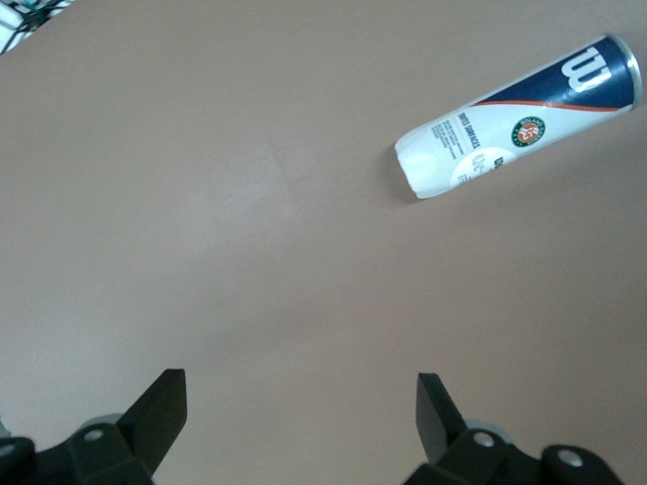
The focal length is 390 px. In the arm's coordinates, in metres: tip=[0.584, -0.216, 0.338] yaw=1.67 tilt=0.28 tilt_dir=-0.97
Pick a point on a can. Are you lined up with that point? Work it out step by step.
Can: at (591, 85)
Where the gripper would land: (386, 235)
Offset right in the picture ≈ 0.184 m
Offset up in the picture ≈ 0.156 m
Picture right, in the arm's axes = (cos(yaw), sin(yaw)) = (cos(1.67), sin(1.67)) = (-0.099, 0.995)
Picture up, in the arm's axes = (-sin(yaw), cos(yaw)) = (-0.995, -0.099)
Move = offset right · picture right + offset up · picture up = 0.184 · (-0.099, 0.995) + 0.156 · (-0.995, -0.099) = (-0.173, 0.168) m
Goal = tip + move = (0.584, -0.216) + (-0.173, 0.168) = (0.411, -0.048) m
Distance to move = √((-0.173)² + 0.168²) = 0.241 m
Lined up (within 0.02 m)? 0.241 ≥ 0.02, so no
